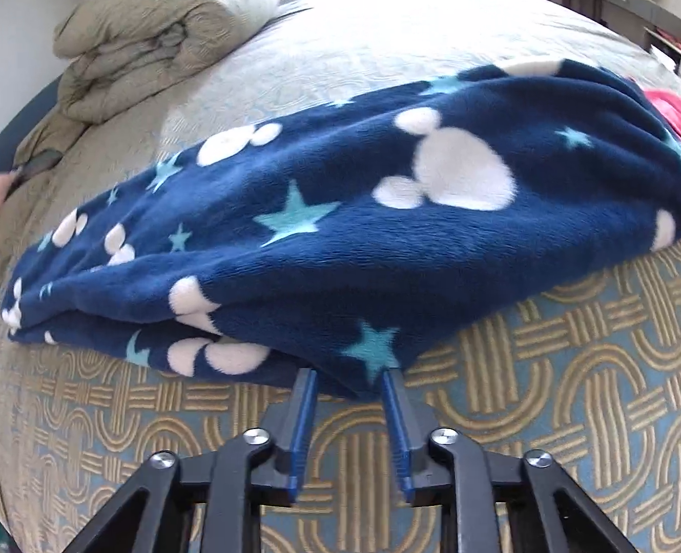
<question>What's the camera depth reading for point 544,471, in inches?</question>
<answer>Approximately 2.2 inches.</answer>
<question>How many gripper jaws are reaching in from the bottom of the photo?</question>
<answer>There are two gripper jaws.</answer>
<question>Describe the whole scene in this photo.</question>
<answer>A fuzzy navy blue cloth with teal stars and white rounded shapes lies loosely spread on a bed-like surface with a looping tan and blue-grey pattern. A bunched-up beige-green cover sits at the back left, and something pinkish-red shows at the right edge. The two jaws of a black gripper reach in from the bottom.</answer>
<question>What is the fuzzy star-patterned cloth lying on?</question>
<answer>It is lying on a patterned tan and blue-grey fabric surface that looks like a bed.</answer>
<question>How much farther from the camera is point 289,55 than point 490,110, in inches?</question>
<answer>Approximately 10.4 inches.</answer>
